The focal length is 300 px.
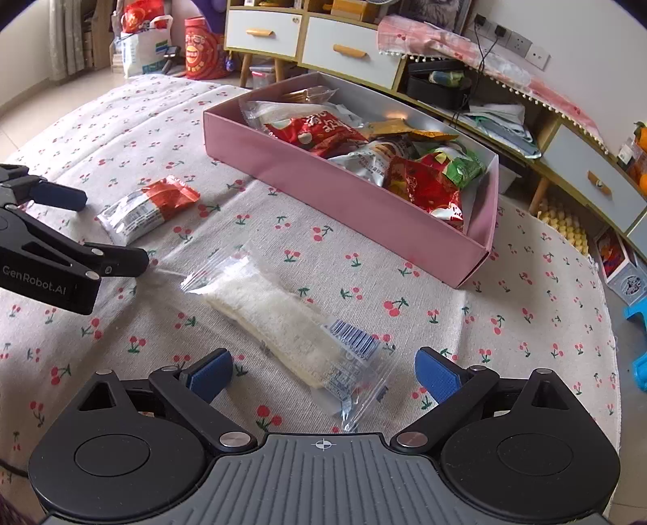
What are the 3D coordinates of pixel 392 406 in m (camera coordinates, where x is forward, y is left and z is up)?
(0.152, -0.037, -0.070)

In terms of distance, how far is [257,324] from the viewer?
147 millimetres

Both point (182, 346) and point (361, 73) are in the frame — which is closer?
point (182, 346)

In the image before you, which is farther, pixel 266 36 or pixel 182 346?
pixel 266 36

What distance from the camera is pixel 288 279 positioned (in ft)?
0.622

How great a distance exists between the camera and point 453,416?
6.3 cm

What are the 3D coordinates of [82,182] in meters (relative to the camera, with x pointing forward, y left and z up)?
(0.206, 0.230, 0.091)

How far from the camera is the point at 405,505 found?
0.126 feet

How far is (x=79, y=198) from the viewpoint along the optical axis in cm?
17.9

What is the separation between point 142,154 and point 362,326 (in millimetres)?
259

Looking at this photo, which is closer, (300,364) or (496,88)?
(300,364)

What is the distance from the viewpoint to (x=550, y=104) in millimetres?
610

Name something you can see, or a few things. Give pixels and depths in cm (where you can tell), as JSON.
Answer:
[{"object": "pink box", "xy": [344, 202], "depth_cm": 21.1}, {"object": "clear-wrapped cake", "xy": [283, 319]}]

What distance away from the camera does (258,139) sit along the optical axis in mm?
208

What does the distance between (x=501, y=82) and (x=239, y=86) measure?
42.00 inches

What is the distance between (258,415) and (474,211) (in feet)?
0.852

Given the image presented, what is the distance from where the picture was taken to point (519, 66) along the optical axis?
658mm

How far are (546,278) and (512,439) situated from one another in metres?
0.267
